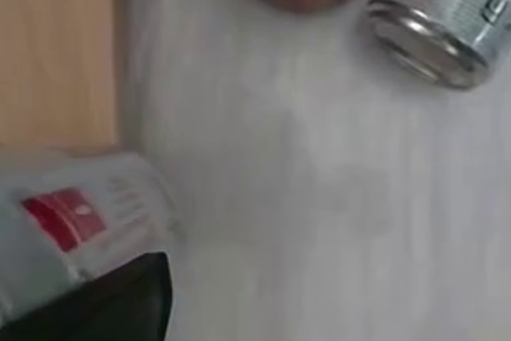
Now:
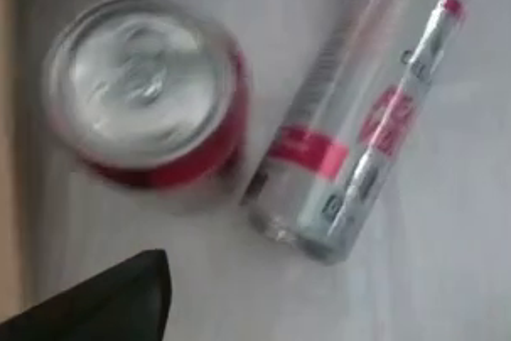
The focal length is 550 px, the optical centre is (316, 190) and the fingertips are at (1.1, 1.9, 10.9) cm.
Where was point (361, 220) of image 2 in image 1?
out of view
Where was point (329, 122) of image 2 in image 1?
out of view
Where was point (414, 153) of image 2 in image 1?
out of view
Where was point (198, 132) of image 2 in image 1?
out of view
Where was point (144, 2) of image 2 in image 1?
out of view
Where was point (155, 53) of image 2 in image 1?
out of view
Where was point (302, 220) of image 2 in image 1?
[453, 17]
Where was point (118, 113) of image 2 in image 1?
out of view
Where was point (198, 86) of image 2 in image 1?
out of view
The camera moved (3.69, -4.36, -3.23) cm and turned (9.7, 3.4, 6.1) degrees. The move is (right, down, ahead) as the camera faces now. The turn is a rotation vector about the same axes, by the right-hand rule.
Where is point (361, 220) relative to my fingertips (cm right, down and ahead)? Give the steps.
Same point in image 1: out of view, so can't triangulate
Depth by eye ≈ 24.7 cm
Right of the camera = (x - centre x) × depth / focal length = (361 - 316) × 24.7 / 550 = 2.0 cm
Down from the camera = (y - centre y) × depth / focal length = (220 - 190) × 24.7 / 550 = 1.3 cm
From the fingertips = (right, down, depth) - fingertips = (2.0, 1.3, 24.7) - (1.1, 1.9, 10.9) = (0.9, -0.6, 13.8) cm
Would the fingertips close on that exact spot? no
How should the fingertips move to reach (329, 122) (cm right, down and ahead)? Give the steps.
Same point in image 1: out of view, so can't triangulate
Depth by eye ≈ 23.9 cm
Right of the camera = (x - centre x) × depth / focal length = (329 - 316) × 23.9 / 550 = 0.6 cm
Down from the camera = (y - centre y) × depth / focal length = (122 - 190) × 23.9 / 550 = -3.0 cm
From the fingertips = (right, down, depth) - fingertips = (0.6, -3.0, 23.9) - (1.1, 1.9, 10.9) = (-0.5, -4.9, 13.0) cm
Would the fingertips close on that exact spot? no
